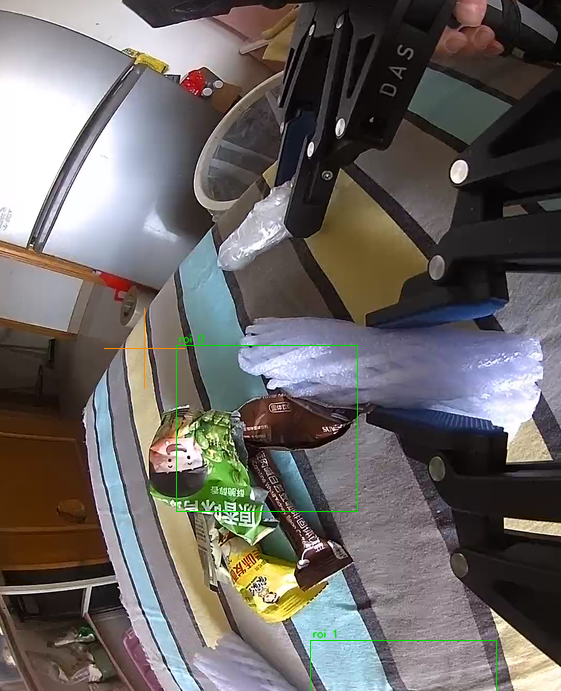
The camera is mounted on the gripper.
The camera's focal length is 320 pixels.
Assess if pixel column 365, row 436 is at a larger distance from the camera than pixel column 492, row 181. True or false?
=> true
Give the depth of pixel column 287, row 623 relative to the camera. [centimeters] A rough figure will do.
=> 13 centimetres
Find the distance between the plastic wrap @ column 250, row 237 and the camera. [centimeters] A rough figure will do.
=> 16 centimetres
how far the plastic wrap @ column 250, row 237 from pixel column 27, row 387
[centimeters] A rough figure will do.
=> 327 centimetres
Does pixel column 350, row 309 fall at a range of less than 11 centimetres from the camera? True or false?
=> false
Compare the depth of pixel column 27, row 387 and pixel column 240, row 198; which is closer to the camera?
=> pixel column 240, row 198
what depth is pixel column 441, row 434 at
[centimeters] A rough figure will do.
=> 7 centimetres
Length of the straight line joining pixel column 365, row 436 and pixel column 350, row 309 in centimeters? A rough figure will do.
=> 6 centimetres
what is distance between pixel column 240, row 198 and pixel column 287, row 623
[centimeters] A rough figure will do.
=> 28 centimetres
